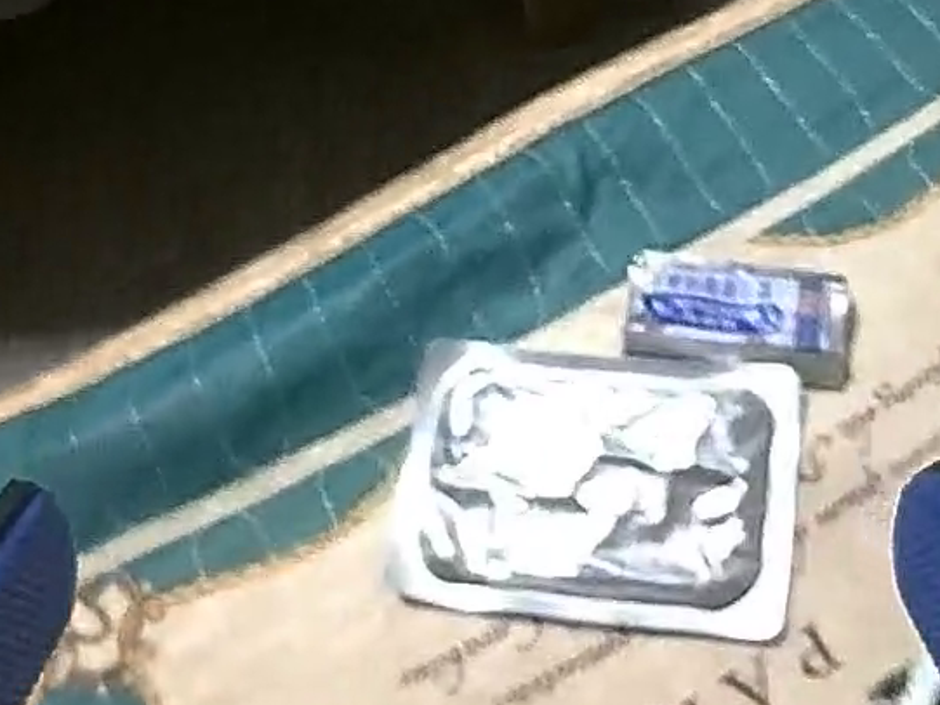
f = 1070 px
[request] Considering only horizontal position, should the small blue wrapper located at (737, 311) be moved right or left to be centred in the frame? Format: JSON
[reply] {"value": "left"}
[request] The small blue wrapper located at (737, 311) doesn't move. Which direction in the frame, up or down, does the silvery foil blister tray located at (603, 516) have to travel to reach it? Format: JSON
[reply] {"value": "up"}
